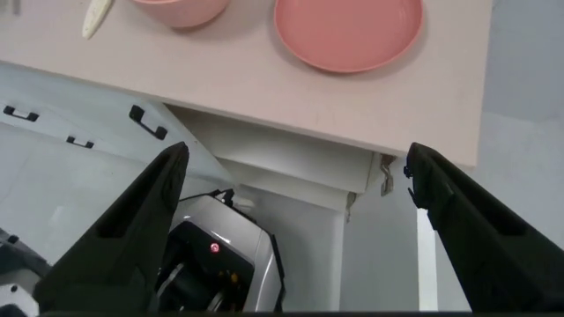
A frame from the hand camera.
Query: Between the spot at pixel (179,272) and the spot at pixel (496,246), what's closest to the camera?
Result: The spot at pixel (496,246), it seems.
Query: Camera-to-spot at pixel (274,65) range in millimetres?
Result: 330 millimetres.
Query: Estimate how far the spot at pixel (274,65) lies from the spot at pixel (370,211) in the physical scene. I need it in millimetres.
Result: Somewhere around 325 millimetres.
